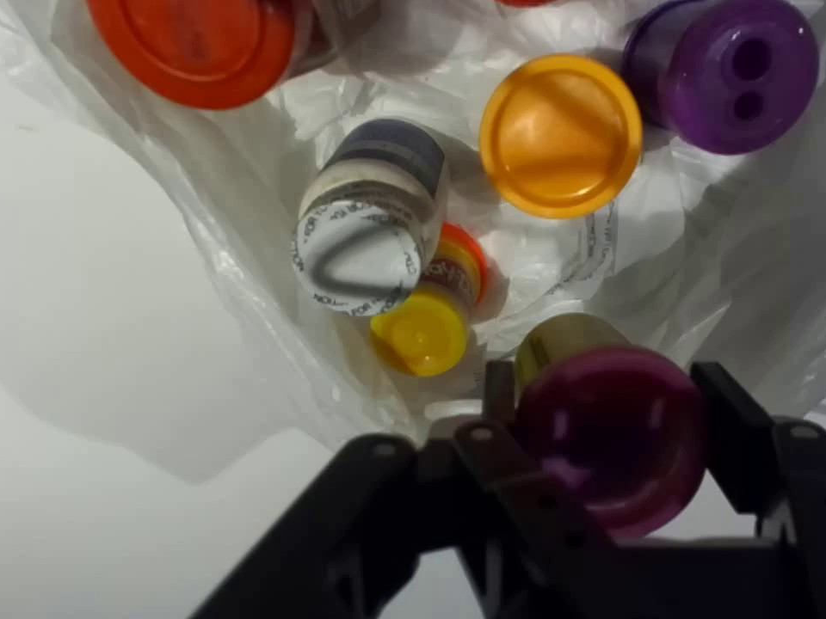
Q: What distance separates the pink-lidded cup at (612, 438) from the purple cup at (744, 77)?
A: It's about 11cm.
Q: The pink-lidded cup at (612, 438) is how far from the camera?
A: Roughly 15cm.
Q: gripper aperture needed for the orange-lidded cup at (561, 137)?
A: Just about 5cm.
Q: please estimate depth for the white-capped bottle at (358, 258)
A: 19cm, roughly.
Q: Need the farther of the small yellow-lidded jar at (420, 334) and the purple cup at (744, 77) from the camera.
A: The small yellow-lidded jar lies farther out.
